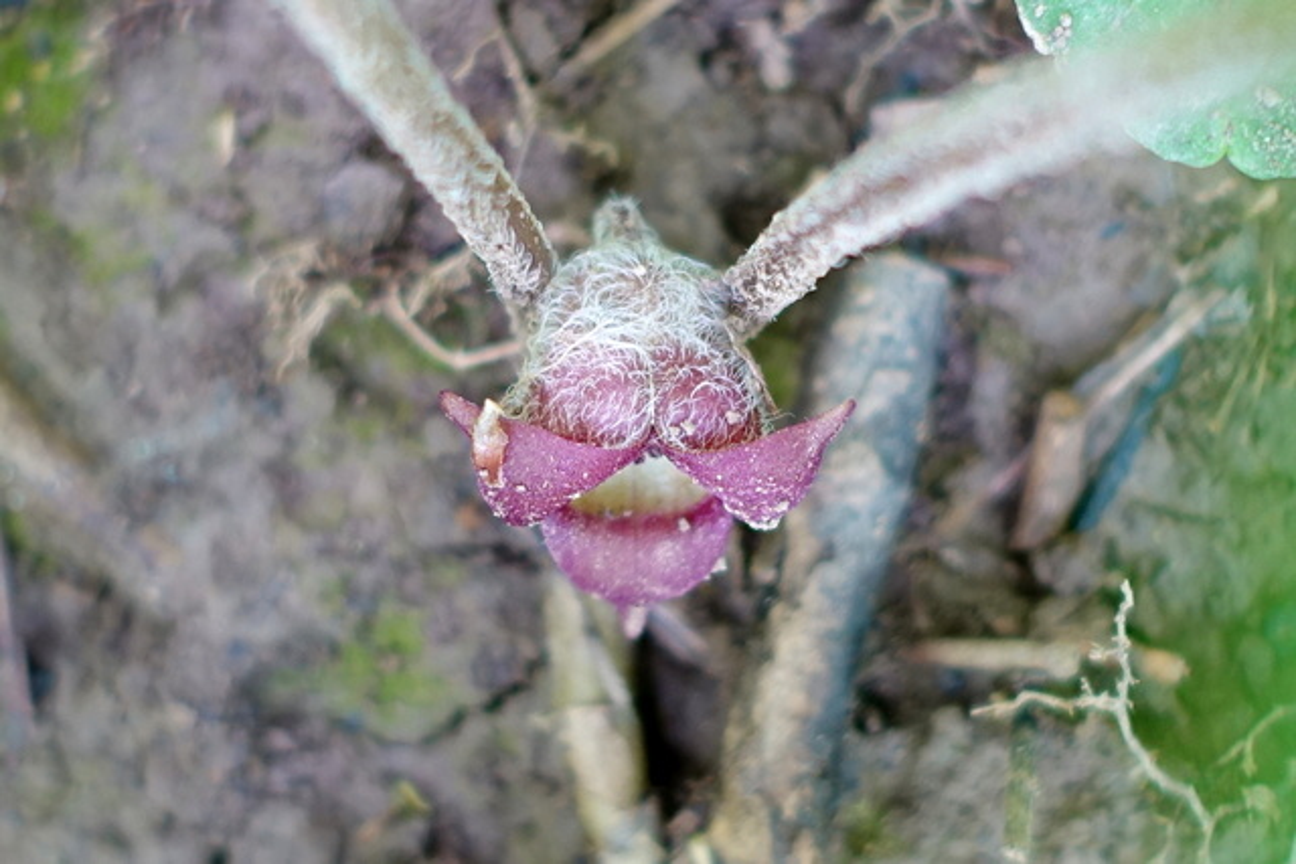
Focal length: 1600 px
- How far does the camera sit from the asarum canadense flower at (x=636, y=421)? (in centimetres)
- 10.6 centimetres
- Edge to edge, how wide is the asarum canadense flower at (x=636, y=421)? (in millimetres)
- 27 millimetres
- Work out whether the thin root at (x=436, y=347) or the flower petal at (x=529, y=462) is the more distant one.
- the thin root
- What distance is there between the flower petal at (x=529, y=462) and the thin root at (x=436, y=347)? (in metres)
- 0.031 metres
